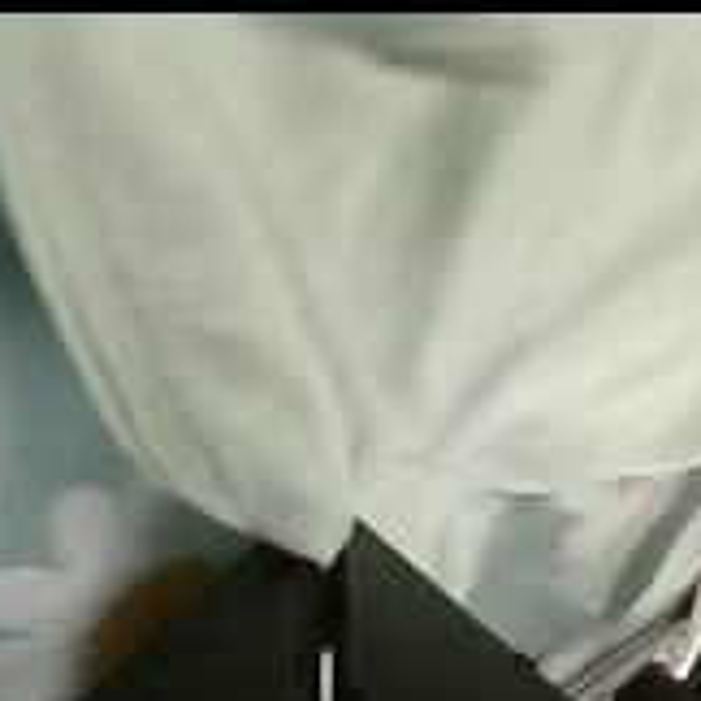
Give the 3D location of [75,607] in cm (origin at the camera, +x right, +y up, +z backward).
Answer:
(-5.8, -5.5, -21.9)

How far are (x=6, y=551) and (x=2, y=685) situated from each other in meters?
0.037

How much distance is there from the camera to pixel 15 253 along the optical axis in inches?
6.32

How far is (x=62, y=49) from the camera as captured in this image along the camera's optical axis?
5.76 inches

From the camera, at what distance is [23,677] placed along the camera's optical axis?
0.217 metres

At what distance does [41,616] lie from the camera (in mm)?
212

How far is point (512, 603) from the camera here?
42.9cm

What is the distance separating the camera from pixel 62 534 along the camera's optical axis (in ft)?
0.671

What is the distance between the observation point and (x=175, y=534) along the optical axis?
0.756 ft

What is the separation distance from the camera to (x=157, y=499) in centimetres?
22.1

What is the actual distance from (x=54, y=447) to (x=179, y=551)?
5.5cm

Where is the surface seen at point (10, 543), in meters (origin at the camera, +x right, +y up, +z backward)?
(-0.064, -0.036, -0.195)

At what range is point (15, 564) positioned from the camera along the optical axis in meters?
0.199

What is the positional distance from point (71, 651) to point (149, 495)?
4.0cm

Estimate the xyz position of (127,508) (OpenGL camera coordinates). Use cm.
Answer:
(-4.6, -3.3, -21.5)

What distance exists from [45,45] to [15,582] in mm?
107
